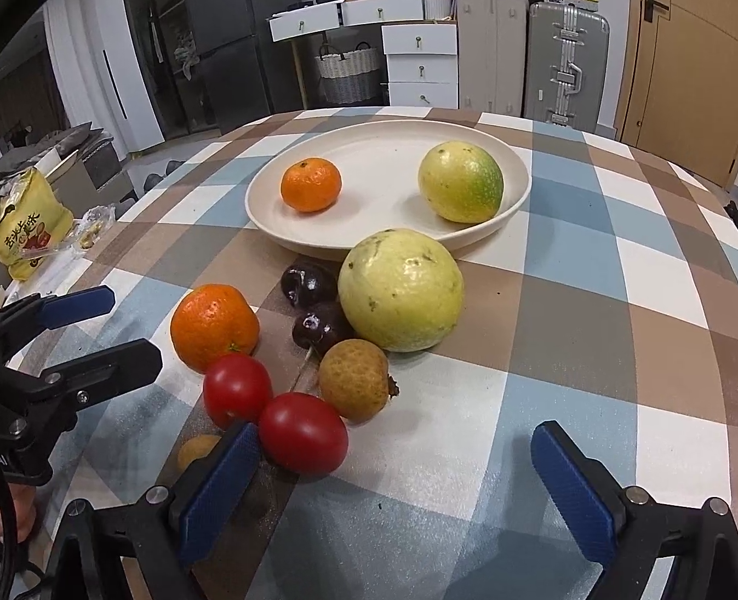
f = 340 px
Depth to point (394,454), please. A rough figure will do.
Roughly 116 mm from the viewpoint.
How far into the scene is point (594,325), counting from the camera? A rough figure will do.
Maybe 140 mm.
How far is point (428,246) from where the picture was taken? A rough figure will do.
The camera is 120 mm from point (428,246).
